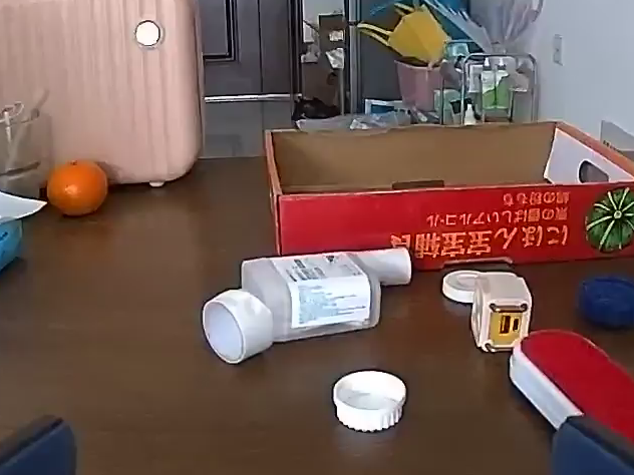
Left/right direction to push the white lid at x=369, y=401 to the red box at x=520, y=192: right.
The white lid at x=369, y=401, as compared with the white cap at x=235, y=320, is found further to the right in the image.
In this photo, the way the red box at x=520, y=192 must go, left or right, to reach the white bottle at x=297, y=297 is left.
